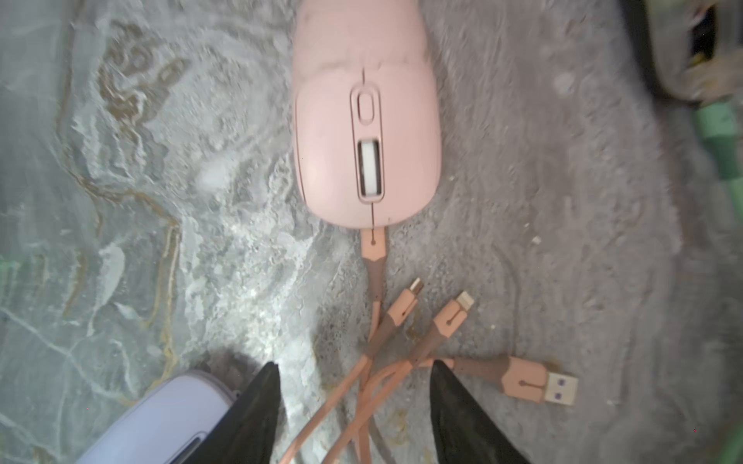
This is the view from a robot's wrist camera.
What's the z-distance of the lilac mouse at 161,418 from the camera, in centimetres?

It's 9.7 centimetres away.

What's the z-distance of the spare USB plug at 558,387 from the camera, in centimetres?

It's 10.6 centimetres away.

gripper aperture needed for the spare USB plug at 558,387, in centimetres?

About 1.3 centimetres.

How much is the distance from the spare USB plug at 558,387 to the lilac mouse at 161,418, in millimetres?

I get 156 millimetres.

